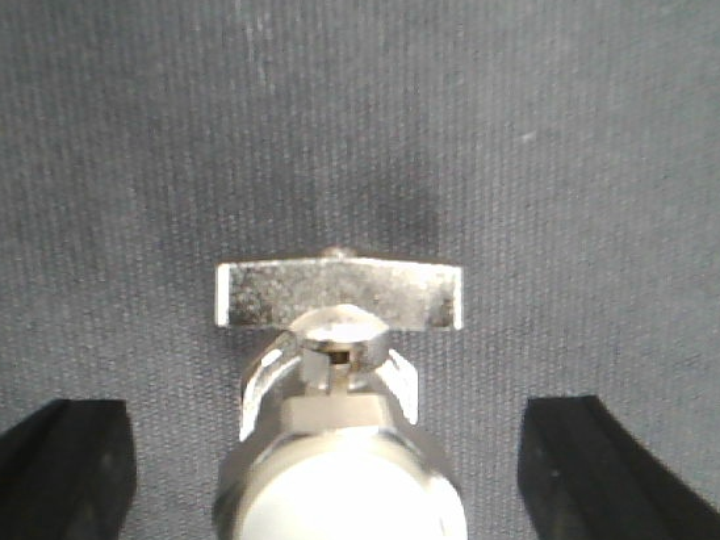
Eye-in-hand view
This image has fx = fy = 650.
Q: quick q: the shiny metal valve @ [337, 298] under 80 mm from the cam? Yes or no?
A: No.
Q: How far into the scene is pixel [606, 155], counting from the camera, in millimetres? Number only.
A: 167
Q: Camera-to-pixel [528, 478] range, in millimetres? Number only.
A: 101
Q: Where along the depth axis is pixel [396, 350], counting from the camera, in millimetres? Number only.
A: 175
